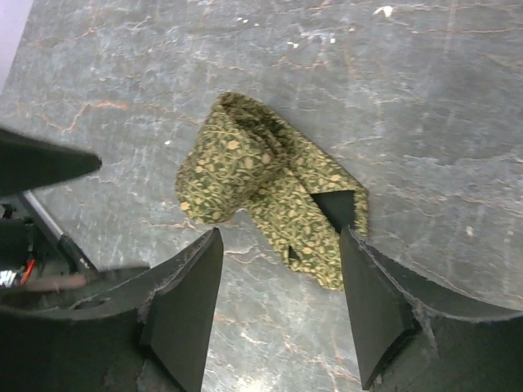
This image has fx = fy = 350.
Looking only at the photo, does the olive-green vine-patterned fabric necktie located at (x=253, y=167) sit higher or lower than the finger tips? The olive-green vine-patterned fabric necktie located at (x=253, y=167) is higher in the photo.
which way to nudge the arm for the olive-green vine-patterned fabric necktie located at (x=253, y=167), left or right That's left.
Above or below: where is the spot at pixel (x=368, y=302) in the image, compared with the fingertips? The spot at pixel (x=368, y=302) appears below the fingertips in the image.
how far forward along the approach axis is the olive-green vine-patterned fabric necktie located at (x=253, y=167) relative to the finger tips 0.070 meters ahead.
